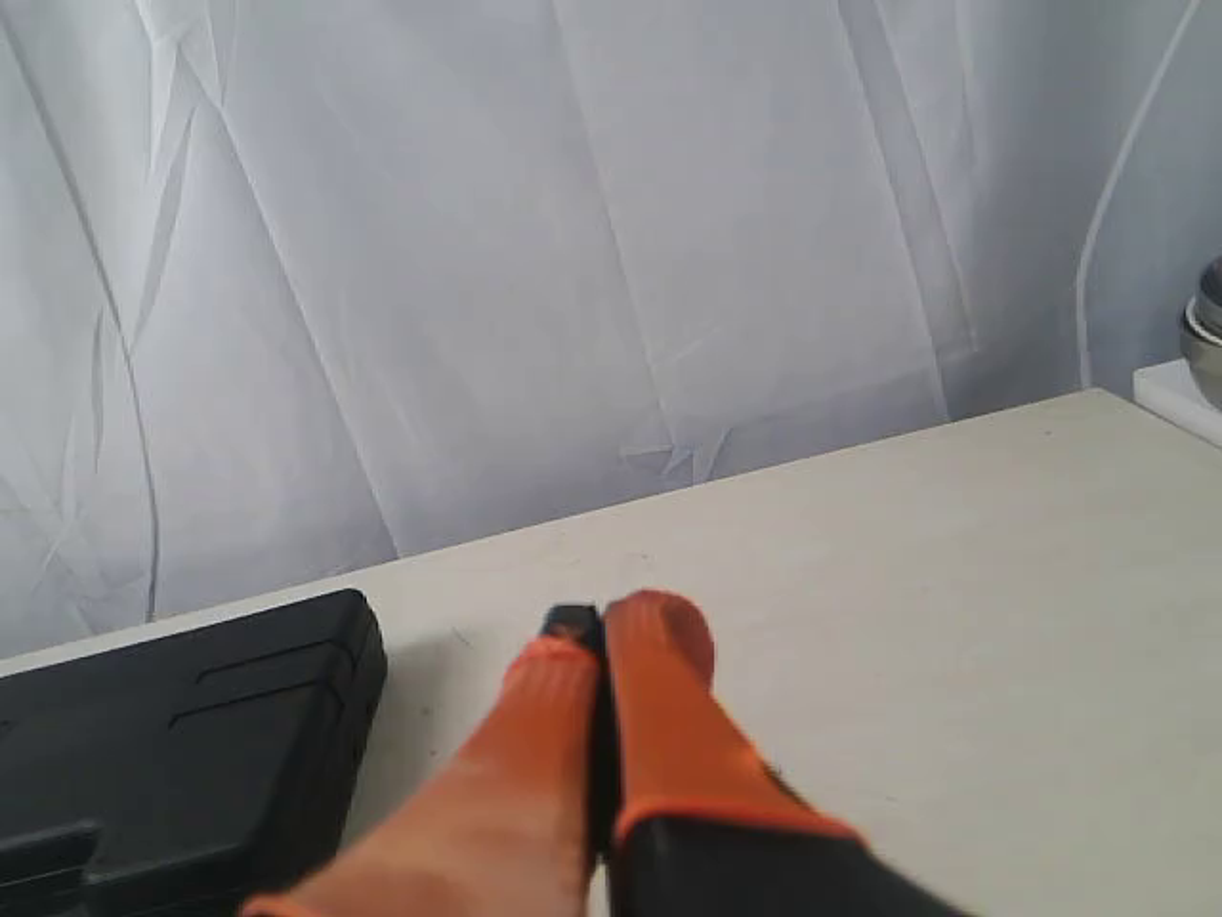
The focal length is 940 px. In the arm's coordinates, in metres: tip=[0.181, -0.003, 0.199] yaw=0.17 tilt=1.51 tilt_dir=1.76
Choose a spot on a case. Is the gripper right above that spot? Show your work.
Case: at (172, 746)
Spot straight below the gripper: below the image
Error right in the image ≈ -0.256 m
Error up in the image ≈ 0.252 m
Image right, in the arm's axes = (cos(yaw), sin(yaw)) = (cos(0.17), sin(0.17)) = (0.986, 0.169)
Image up, in the arm's axes = (-sin(yaw), cos(yaw)) = (-0.169, 0.986)
Move = error right · image right + error up · image up = -0.256 · (0.986, 0.169) + 0.252 · (-0.169, 0.986) = (-0.295, 0.205) m
Goal = tip + move = (0.181, -0.003) + (-0.295, 0.205) = (-0.114, 0.202) m
Length of the move = √((-0.295)² + 0.205²) = 0.359 m
Lined up (within 0.02 m)? 0.359 ≥ 0.02, so no
